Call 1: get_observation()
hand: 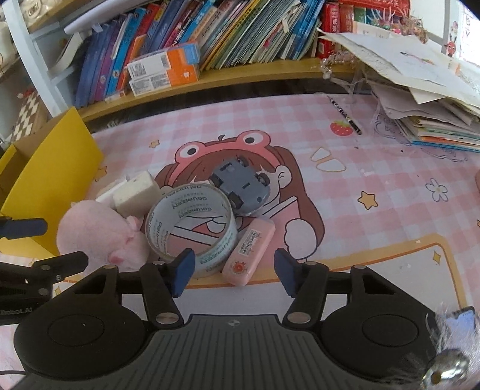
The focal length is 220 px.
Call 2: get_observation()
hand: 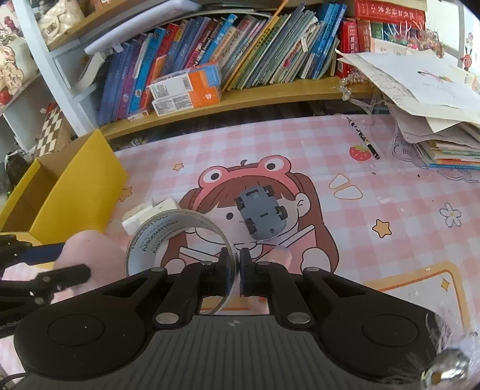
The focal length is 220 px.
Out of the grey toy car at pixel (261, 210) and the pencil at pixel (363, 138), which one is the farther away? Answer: Looks like the pencil.
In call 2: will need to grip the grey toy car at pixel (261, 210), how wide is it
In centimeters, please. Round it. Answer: Maybe 4 cm.
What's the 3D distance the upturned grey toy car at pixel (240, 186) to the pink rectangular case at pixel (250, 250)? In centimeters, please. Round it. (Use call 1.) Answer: Straight line: 6 cm.
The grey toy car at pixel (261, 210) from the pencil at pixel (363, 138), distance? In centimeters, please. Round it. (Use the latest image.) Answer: Roughly 24 cm in a straight line.
